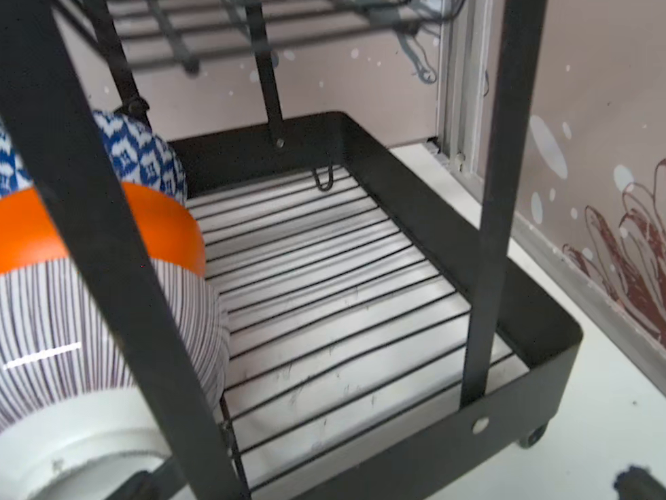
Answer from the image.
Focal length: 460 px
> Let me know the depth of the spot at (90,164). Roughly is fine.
About 8 centimetres
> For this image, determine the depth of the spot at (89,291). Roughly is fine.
About 9 centimetres
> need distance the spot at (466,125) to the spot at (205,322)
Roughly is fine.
About 40 centimetres
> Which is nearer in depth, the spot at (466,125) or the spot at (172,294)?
The spot at (172,294)
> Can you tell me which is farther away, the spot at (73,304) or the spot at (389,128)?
The spot at (389,128)
